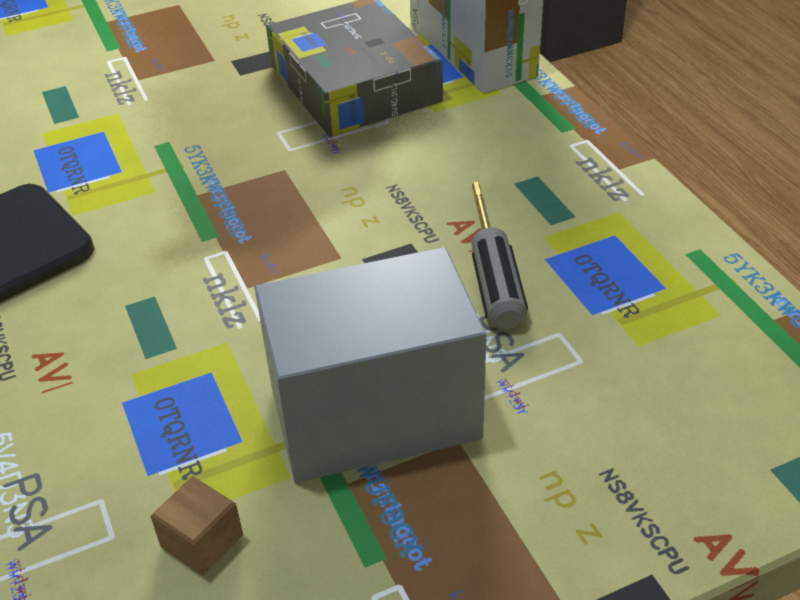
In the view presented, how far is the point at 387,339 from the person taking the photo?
37.6 cm

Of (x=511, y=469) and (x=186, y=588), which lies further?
(x=511, y=469)

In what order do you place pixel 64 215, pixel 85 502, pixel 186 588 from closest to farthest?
pixel 186 588 < pixel 85 502 < pixel 64 215

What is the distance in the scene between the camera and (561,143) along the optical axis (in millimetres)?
560

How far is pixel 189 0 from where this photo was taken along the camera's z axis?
2.261ft

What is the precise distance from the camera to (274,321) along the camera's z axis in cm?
38.4

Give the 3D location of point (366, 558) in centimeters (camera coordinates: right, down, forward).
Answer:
(-1.2, 9.2, 38.0)

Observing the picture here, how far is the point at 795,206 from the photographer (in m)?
1.77

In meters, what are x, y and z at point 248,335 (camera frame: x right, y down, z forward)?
(-0.066, 0.015, 0.464)

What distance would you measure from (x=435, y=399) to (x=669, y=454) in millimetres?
95

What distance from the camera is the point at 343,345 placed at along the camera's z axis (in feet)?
1.23

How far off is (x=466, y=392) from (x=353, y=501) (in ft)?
0.19

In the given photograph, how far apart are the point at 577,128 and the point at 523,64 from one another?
55 mm

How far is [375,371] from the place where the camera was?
375 mm

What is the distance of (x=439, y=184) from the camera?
538 mm

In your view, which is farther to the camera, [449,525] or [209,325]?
[209,325]

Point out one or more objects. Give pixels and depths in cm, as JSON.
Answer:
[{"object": "box", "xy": [354, 65], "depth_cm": 57.2}, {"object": "cube", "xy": [197, 525], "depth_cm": 36.7}]

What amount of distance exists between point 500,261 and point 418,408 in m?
0.10
